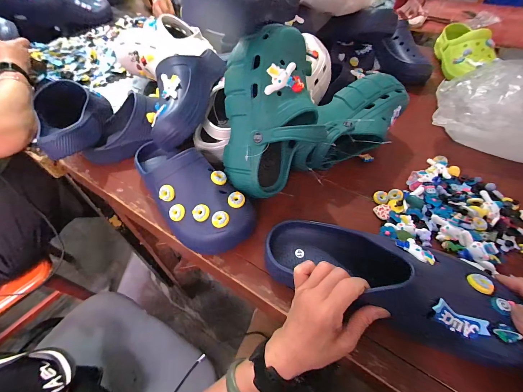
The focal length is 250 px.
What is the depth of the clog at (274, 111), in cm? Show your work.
Edge pixels: (272, 23), (270, 197)
Actual size ≈ 26.6 cm
Size in the image = √((272 - 270)² + (197 - 23)²) = 174 px
Depth = focal length × actual size / size in the image = 250 × 26.6 / 174 = 38.2 cm
